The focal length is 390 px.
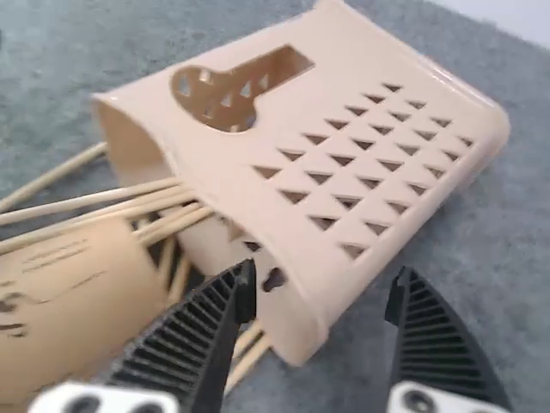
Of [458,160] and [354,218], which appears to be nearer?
[354,218]

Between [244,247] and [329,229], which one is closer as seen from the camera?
[329,229]

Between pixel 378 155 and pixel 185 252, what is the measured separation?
0.119 metres

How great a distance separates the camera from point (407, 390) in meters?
0.075

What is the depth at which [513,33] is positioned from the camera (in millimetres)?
366

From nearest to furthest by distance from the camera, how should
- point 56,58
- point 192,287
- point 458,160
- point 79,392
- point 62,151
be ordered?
1. point 79,392
2. point 458,160
3. point 192,287
4. point 62,151
5. point 56,58

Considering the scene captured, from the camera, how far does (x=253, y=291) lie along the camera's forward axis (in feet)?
0.398

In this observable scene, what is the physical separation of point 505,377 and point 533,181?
14.2 cm

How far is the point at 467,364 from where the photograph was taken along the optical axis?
8.7cm

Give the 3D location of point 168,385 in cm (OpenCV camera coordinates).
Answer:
(-2.4, 3.6, 8.0)

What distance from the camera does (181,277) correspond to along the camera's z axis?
0.212 meters

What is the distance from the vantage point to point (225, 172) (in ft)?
0.518

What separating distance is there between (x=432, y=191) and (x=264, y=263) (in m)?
0.095

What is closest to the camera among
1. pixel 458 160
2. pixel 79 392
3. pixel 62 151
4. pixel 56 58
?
pixel 79 392

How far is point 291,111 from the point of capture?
0.185 meters

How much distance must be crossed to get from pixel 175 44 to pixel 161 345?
0.266 metres

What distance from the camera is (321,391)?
7.66 inches

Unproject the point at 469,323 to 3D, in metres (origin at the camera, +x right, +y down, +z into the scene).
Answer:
(0.105, 0.065, 0.219)

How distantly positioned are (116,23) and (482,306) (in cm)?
32.3

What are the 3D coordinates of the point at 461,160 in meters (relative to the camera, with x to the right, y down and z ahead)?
(0.086, -0.023, 0.189)

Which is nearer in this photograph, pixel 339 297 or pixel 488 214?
pixel 339 297

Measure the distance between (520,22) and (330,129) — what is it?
29.9cm

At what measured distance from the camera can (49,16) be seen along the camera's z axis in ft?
0.964
